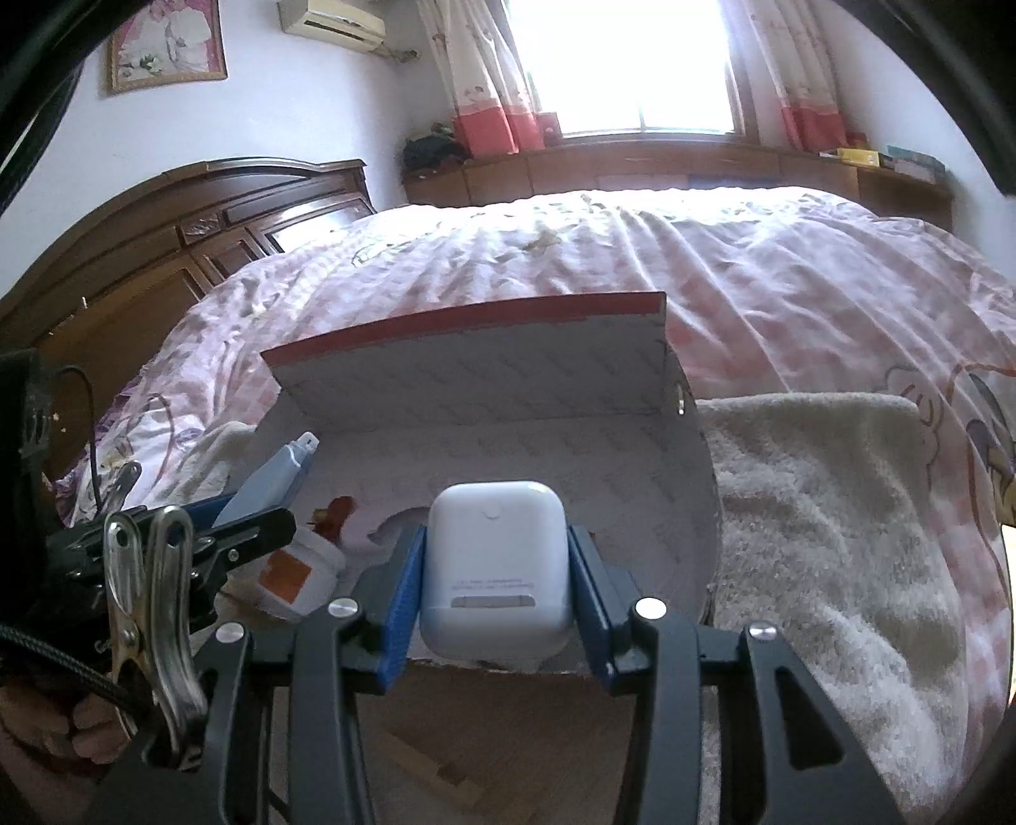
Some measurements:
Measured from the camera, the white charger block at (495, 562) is 10.2 centimeters away.
